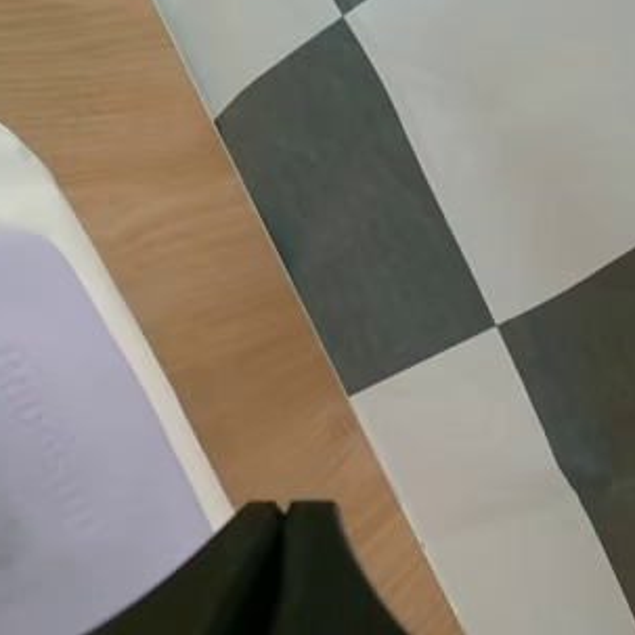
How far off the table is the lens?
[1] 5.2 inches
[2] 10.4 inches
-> [2]
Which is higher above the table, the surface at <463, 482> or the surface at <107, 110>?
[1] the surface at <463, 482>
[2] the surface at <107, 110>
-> [1]
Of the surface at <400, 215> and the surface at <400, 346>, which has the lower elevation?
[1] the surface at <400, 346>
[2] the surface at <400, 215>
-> [1]
